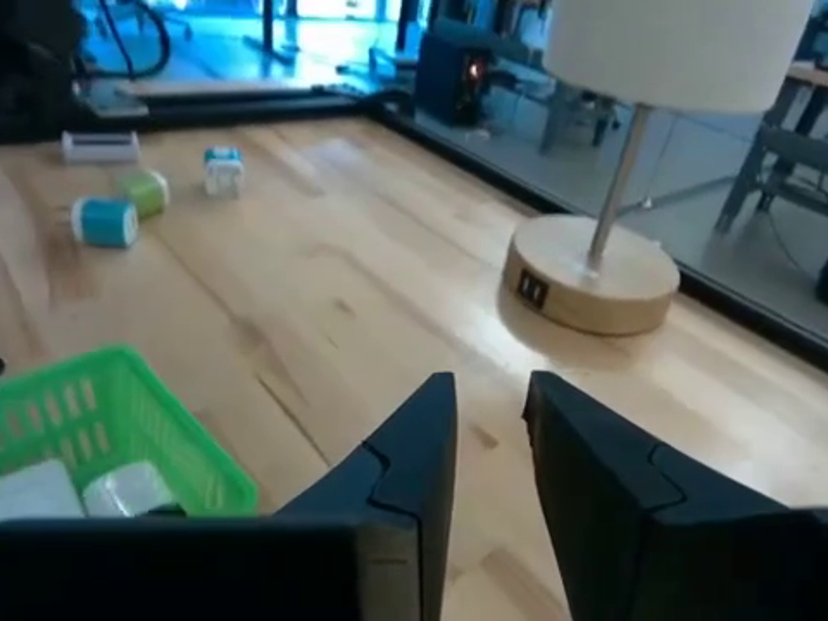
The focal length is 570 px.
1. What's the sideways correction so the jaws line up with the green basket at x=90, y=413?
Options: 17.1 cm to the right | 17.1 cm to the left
17.1 cm to the left
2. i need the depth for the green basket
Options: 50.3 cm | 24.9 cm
24.9 cm
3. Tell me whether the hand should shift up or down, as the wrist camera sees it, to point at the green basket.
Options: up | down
down
